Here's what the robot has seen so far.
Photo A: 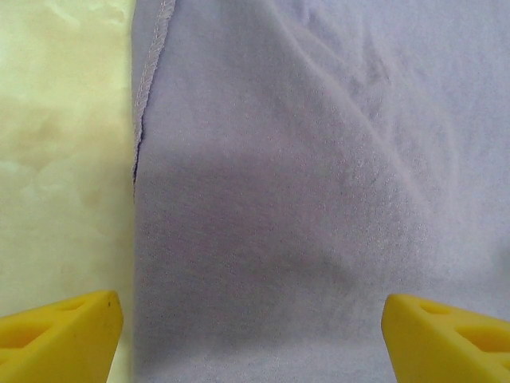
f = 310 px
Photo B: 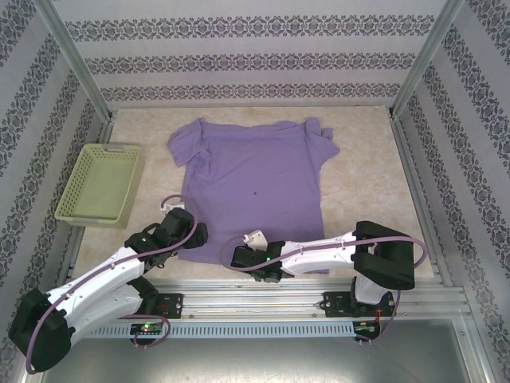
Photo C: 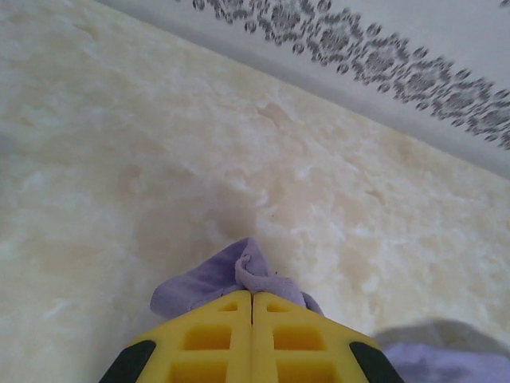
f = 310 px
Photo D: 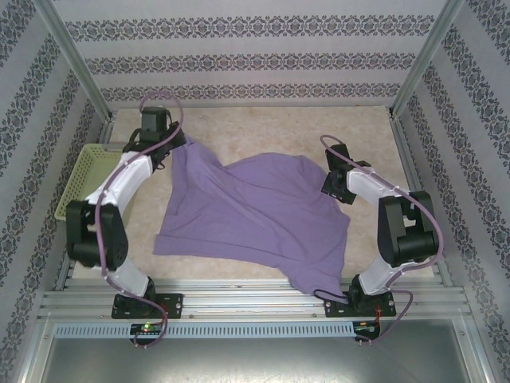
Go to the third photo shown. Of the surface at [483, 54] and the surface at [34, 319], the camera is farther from the surface at [483, 54].
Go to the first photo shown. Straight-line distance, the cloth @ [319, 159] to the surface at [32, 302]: 14.6cm.
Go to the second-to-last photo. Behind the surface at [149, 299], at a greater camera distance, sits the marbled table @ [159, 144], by 5.3cm.
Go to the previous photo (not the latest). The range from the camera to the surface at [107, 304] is 24.1cm.
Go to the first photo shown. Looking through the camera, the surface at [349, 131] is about 17.0cm away.
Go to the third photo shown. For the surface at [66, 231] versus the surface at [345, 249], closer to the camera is the surface at [66, 231].
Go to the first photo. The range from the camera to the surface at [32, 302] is 12.9cm.
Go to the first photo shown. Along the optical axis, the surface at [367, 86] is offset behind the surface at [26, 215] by 4.3cm.
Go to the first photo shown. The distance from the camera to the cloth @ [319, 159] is 16.4cm.
